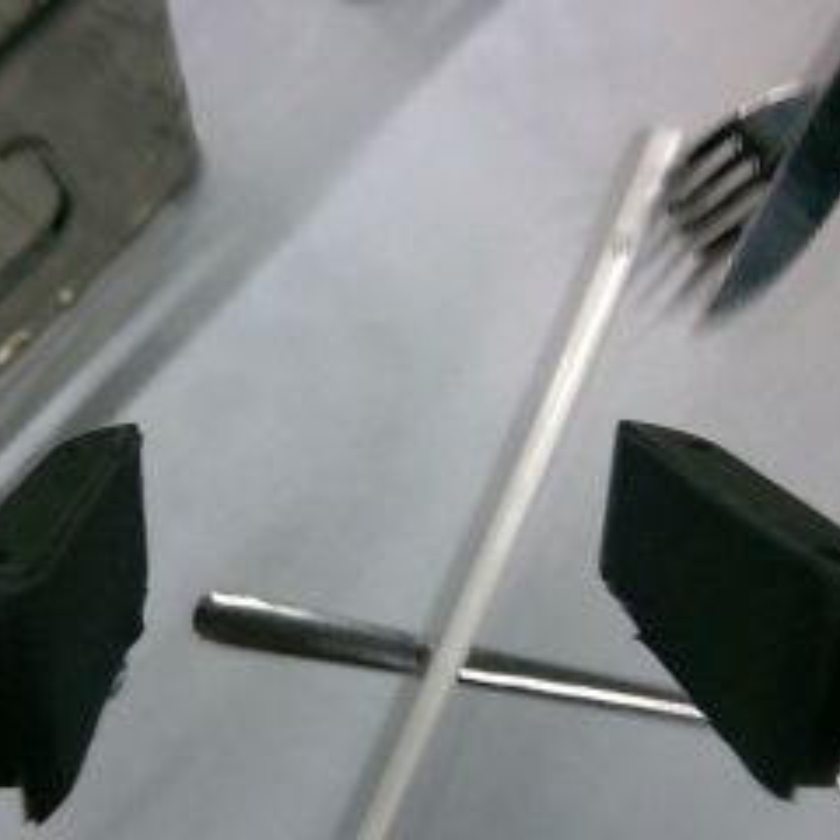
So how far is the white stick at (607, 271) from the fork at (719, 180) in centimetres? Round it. Estimated: 3cm.
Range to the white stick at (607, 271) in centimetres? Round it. Roughly 17cm from the viewpoint.
